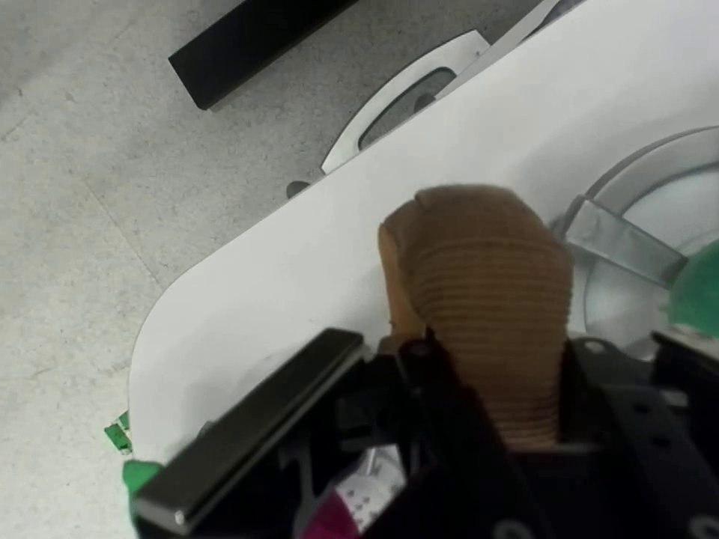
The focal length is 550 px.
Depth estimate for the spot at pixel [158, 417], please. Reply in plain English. Maybe 24.9 cm.
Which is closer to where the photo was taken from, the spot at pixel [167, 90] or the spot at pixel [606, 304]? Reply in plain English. The spot at pixel [606, 304], by the look of it.
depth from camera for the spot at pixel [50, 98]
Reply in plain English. 73.7 cm.
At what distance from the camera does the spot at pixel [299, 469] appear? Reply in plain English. 9.3 cm or so.
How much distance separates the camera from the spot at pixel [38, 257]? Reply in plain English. Estimated at 77.7 cm.
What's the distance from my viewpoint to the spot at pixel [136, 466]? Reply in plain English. I'd estimate 24.9 cm.
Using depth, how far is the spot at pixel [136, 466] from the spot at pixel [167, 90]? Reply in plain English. Roughly 56.7 cm.
